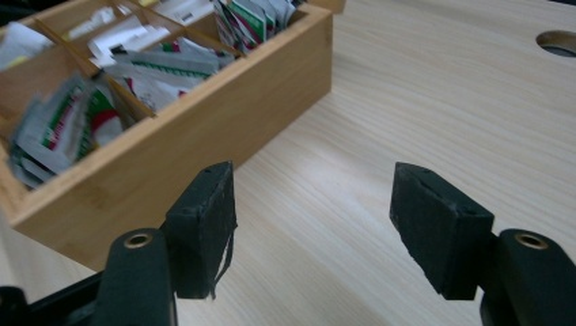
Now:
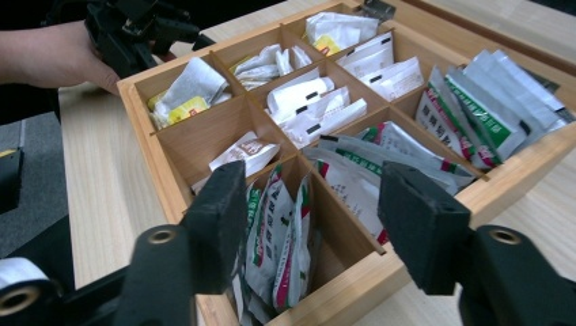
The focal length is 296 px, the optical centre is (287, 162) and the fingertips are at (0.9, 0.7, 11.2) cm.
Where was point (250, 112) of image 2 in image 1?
[77, 62]
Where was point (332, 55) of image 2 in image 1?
[149, 4]
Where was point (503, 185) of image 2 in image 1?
[256, 58]
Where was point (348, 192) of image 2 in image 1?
[153, 97]
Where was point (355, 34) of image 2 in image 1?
out of view
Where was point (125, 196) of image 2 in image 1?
out of view
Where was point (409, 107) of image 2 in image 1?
[209, 29]
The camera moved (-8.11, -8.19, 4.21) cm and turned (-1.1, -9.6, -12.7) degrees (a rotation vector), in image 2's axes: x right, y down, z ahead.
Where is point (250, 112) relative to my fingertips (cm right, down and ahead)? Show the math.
Match in image 1: (77, 62)
Lens distortion: small
With the camera's turn undone = (77, 62) rotated by (1.1, 9.6, 12.7) degrees = (167, 30)
Shift in x = 167 − 250 = -83 px
Pixels from centre = 167 − 287 = -120 px
Depth = (focal length × move right − pixels from centre × move ahead) ÷ shift = (296 × (-8.11) − (-120) × 4.21) ÷ (-83) = (-2400.56 − (-505.2)) ÷ (-83) = -1895.36 ÷ (-83) = 22.8 cm
Right of the camera = (x − centre x) × depth ÷ focal length = (250 − 287) × 22.8 ÷ 296 = -2.9 cm
Down from the camera = (y − centre y) × depth ÷ focal length = (112 − 162) × 22.8 ÷ 296 = -3.9 cm
Offset = (right, down, depth) − fingertips = (-2.9, -3.9, 22.8) − (0.9, 0.7, 11.2) = (-3.8, -4.6, 11.6) cm
Between the fingers? no
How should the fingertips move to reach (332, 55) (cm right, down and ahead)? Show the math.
Match in image 1: (149, 4)
Lens distortion: small
With the camera's turn undone = (149, 4) rotated by (1.1, 9.6, 12.7) degrees = (240, -15)
Shift in x = 240 − 332 = -92 px
Pixels from centre = 240 − 287 = -47 px
Depth = (focal length × move right − pixels from centre × move ahead) ÷ shift = (296 × (-8.11) − (-47) × 4.21) ÷ (-92) = (-2400.56 − (-197.87)) ÷ (-92) = -2202.69 ÷ (-92) = 23.9 cm
Right of the camera = (x − centre x) × depth ÷ focal length = (332 − 287) × 23.9 ÷ 296 = 3.6 cm
Down from the camera = (y − centre y) × depth ÷ focal length = (55 − 162) × 23.9 ÷ 296 = -8.6 cm
Offset = (right, down, depth) − fingertips = (3.6, -8.6, 23.9) − (0.9, 0.7, 11.2) = (2.7, -9.3, 12.7) cm
Between the fingers? no
